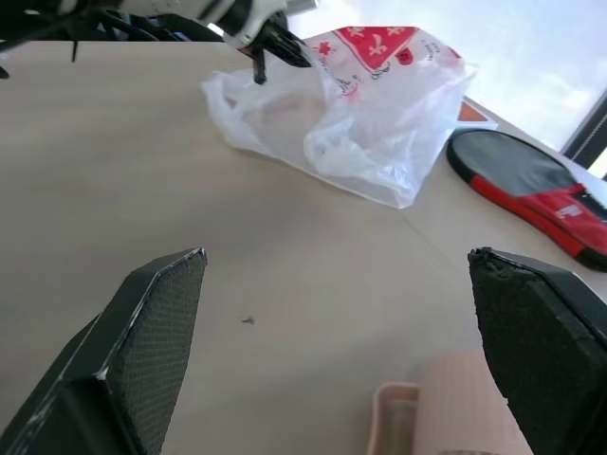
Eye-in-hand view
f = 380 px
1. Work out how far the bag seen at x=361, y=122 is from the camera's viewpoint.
45.0 centimeters.
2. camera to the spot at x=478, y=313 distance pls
9.3 centimeters.
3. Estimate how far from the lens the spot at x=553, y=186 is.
49.0 centimeters.
